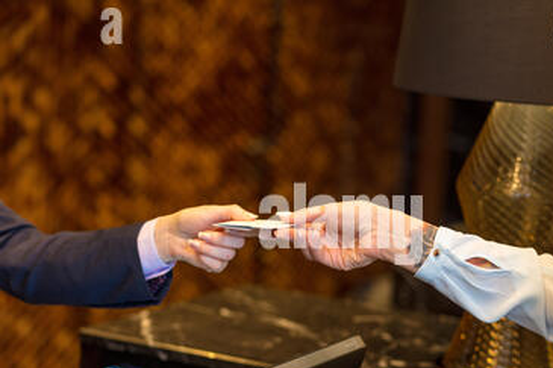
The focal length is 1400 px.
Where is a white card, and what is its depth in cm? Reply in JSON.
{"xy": [253, 224], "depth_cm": 156.6}
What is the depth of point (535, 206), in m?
1.873
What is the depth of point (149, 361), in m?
2.067
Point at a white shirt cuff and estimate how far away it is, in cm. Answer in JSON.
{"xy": [150, 253], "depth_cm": 179.6}
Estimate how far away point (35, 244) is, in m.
1.851
